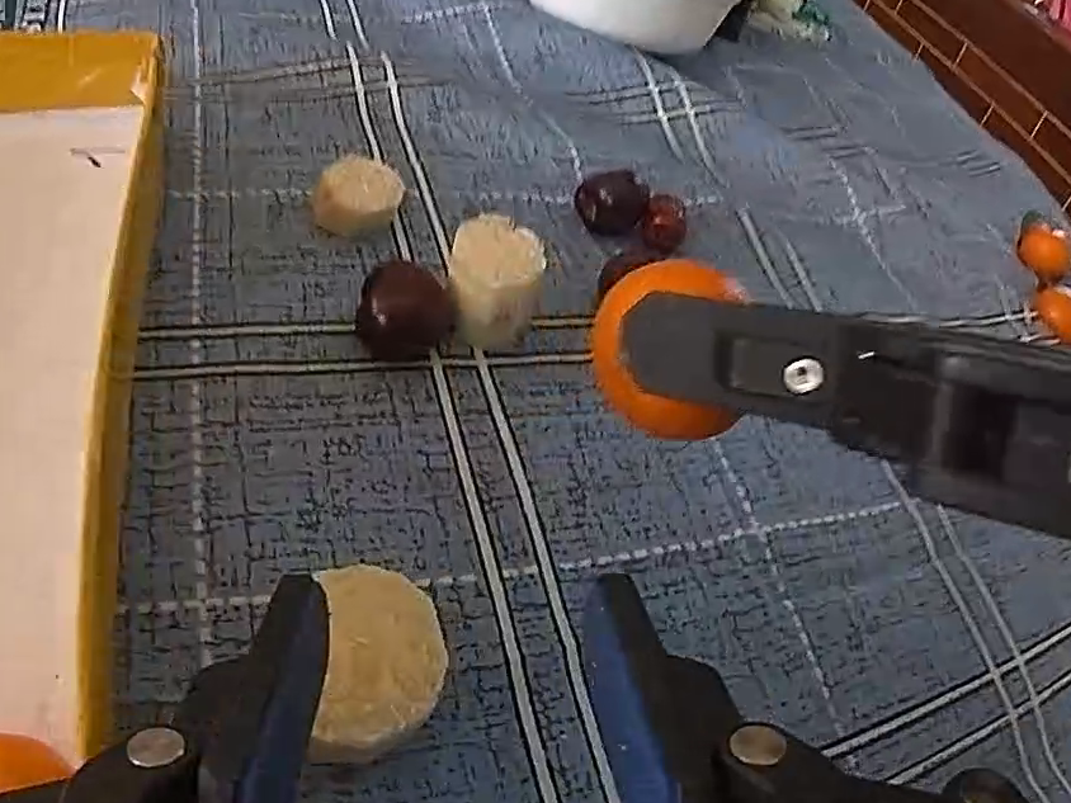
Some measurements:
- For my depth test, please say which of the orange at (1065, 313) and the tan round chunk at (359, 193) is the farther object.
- the orange
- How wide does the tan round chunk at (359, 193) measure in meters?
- 0.03 metres
